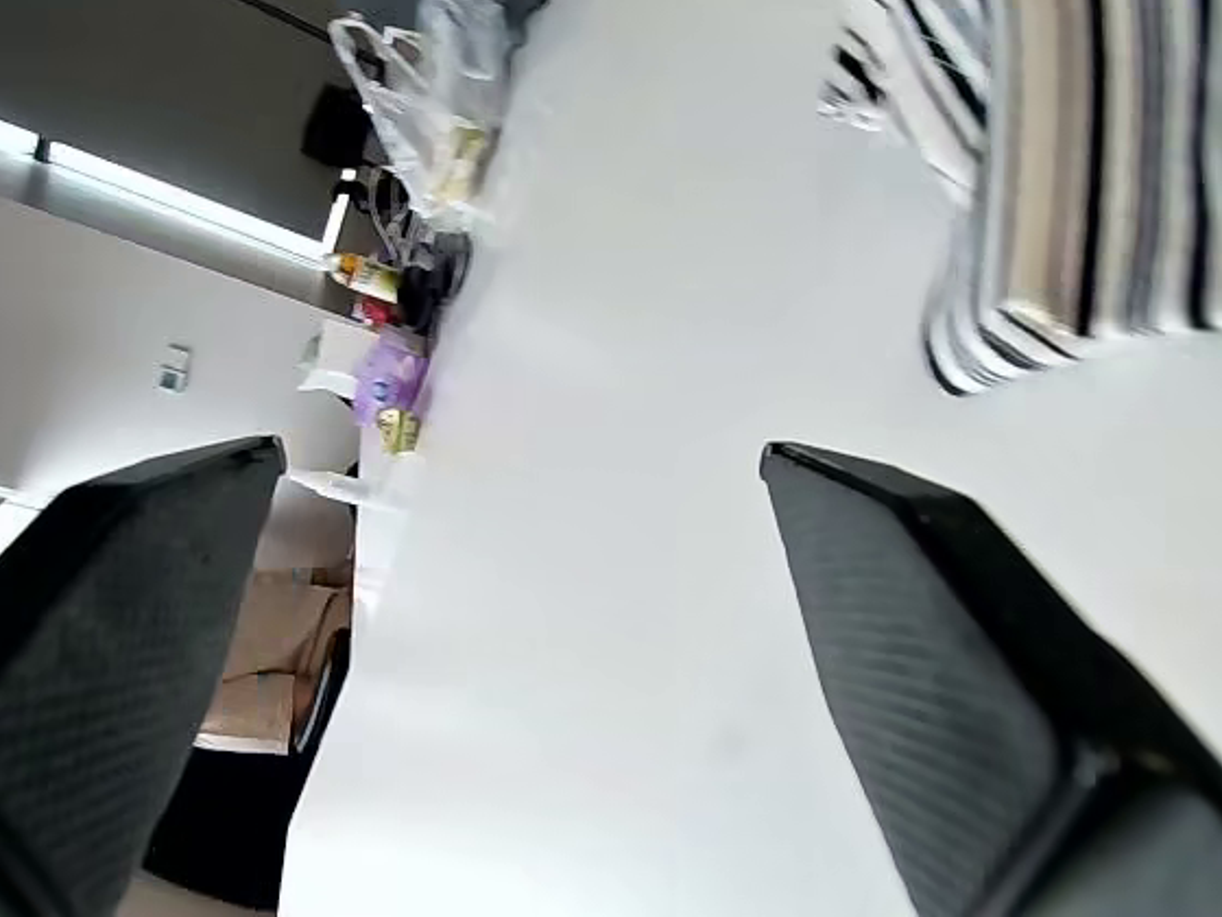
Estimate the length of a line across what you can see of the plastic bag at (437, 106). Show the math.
Real size ~ 18.1 cm
Endpoints: (378, 134), (504, 75)
Apparent size = sqrt((504 - 378)**2 + (134 - 75)**2) = 139 px
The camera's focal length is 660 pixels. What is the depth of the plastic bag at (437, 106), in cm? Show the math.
Depth = focal length * real size / apparent size = 660 * 18.1 / 139 = 85.9 cm
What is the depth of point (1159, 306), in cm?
11.1
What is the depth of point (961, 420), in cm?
14.4
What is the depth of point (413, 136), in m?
0.832
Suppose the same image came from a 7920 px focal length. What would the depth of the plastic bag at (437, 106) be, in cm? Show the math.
Depth = focal length * real size / apparent size = 7920 * 18.1 / 139 = 1031.3 cm
